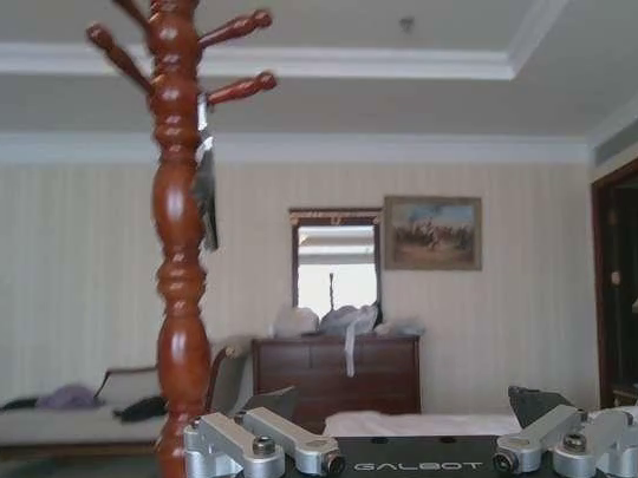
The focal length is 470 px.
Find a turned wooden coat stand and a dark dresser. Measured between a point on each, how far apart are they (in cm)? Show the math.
Turned wooden coat stand: at (176, 44), depth ≈ 69.5 cm
Dark dresser: at (310, 362), depth ≈ 323.4 cm
Difference in the image plane ≈ 90.0 cm
Depth difference = 323.4 − 69.5 = 253.9 cm
Straight-line distance = √(difference in the image plane² + depth difference²) = √(90.0² + 253.9²) = 269.4 cm
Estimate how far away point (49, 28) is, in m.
2.548
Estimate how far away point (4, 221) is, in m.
3.646
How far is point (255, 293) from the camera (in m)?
3.727
